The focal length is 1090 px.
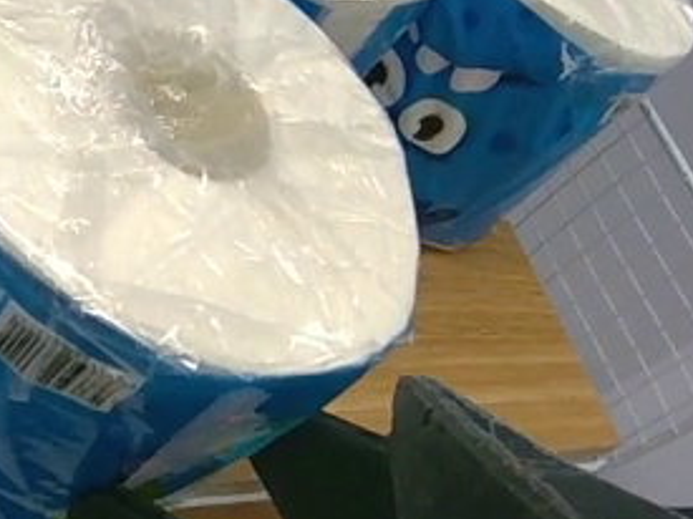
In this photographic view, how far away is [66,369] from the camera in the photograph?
167 mm

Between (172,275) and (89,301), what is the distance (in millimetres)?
16

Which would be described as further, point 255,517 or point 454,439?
point 255,517

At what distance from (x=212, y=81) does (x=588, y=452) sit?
243 millimetres

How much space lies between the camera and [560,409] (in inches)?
15.46

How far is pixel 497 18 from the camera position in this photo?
323 mm

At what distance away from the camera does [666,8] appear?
0.359 meters

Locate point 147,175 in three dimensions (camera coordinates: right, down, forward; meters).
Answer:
(-0.033, -0.014, 0.177)

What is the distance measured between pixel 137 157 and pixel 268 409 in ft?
0.155

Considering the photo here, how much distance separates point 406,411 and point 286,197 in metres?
0.061

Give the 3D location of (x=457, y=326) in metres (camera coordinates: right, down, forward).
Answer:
(0.036, 0.023, 0.384)

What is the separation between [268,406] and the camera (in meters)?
0.181

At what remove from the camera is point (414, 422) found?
140 millimetres

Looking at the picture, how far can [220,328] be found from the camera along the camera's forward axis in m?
0.170

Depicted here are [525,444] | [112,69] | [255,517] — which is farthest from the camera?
[255,517]

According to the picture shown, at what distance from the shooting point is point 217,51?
0.202 metres

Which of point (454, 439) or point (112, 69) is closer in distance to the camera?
point (454, 439)

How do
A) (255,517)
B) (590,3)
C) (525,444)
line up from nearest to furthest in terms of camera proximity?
(525,444), (255,517), (590,3)

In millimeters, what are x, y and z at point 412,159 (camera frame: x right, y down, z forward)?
(19, -32, 360)

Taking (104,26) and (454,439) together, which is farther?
(104,26)

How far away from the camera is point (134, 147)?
7.04 inches

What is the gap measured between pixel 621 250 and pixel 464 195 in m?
0.072

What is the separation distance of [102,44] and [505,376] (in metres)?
0.234
